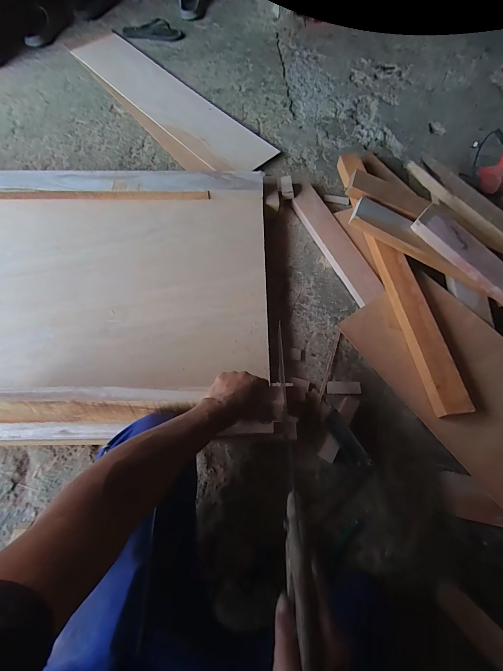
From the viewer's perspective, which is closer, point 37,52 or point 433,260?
point 433,260

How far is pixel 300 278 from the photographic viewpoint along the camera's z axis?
839mm

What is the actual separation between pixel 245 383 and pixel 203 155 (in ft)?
2.880

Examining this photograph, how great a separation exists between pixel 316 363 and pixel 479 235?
561 mm

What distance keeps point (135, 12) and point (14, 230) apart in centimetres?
137.0

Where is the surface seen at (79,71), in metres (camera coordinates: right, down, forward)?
(-0.714, -1.096, 1.244)

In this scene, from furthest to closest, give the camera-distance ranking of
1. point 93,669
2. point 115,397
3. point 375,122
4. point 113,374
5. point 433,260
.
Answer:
1. point 375,122
2. point 433,260
3. point 113,374
4. point 115,397
5. point 93,669

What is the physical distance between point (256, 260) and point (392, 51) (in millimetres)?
1359

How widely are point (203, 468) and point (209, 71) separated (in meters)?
1.526

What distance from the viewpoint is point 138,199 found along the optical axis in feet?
2.801

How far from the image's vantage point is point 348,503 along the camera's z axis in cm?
60.8

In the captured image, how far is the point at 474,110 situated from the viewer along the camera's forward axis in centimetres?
116.3

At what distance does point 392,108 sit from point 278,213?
757 millimetres

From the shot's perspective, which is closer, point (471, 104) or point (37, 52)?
point (471, 104)

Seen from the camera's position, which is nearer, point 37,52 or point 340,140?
point 340,140

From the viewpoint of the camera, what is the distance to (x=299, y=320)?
788 millimetres

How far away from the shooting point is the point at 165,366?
0.679m

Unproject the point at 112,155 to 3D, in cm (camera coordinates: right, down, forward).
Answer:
(-49.6, -64.2, 106.4)

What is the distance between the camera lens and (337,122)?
113.6cm

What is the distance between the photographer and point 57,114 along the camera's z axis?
1.127 meters

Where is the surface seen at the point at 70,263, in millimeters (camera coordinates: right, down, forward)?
(-492, -196, 810)

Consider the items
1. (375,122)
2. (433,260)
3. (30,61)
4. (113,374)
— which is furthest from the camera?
(30,61)

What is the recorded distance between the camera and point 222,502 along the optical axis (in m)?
0.627
